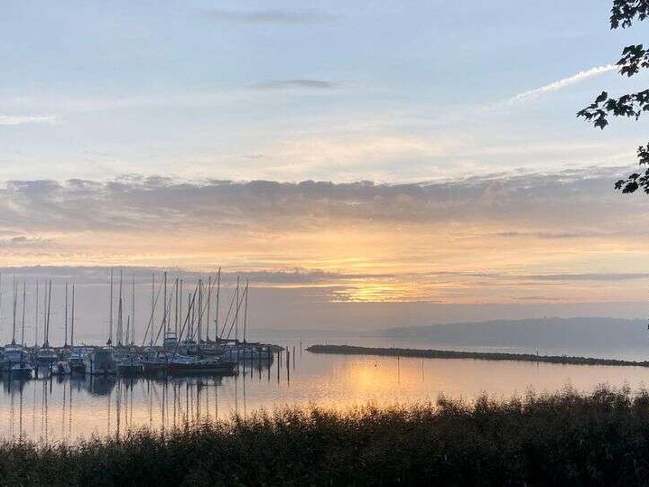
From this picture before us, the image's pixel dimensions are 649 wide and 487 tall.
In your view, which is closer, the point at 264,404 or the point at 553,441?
the point at 553,441

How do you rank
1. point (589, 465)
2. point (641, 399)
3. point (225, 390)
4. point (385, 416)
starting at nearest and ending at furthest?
point (589, 465) → point (385, 416) → point (641, 399) → point (225, 390)

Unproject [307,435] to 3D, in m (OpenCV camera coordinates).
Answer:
(-0.36, 4.11, 16.75)

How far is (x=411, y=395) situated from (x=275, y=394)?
11984 millimetres

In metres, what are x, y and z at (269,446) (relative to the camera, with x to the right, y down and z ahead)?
(-1.15, 4.25, 16.36)

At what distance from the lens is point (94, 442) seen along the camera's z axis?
64.8 feet

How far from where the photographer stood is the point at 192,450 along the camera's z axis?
55.1 feet

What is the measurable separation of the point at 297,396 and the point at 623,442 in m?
49.1

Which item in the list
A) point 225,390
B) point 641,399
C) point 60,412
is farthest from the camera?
point 225,390

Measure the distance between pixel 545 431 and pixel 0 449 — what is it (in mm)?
13400

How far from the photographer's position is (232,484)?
583 inches

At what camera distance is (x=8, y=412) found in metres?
57.3

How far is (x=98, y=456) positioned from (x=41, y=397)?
5716 centimetres

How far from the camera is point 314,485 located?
14468 mm

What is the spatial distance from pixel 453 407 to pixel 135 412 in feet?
121

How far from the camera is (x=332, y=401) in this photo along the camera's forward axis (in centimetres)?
5612

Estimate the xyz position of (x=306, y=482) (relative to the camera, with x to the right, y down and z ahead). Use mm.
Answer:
(-335, 4469, 14631)

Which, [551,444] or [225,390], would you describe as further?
[225,390]

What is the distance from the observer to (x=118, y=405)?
59.1 meters

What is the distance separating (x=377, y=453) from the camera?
15187mm

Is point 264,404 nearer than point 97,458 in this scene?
No

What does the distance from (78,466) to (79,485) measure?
700 millimetres

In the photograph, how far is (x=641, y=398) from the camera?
23.4m
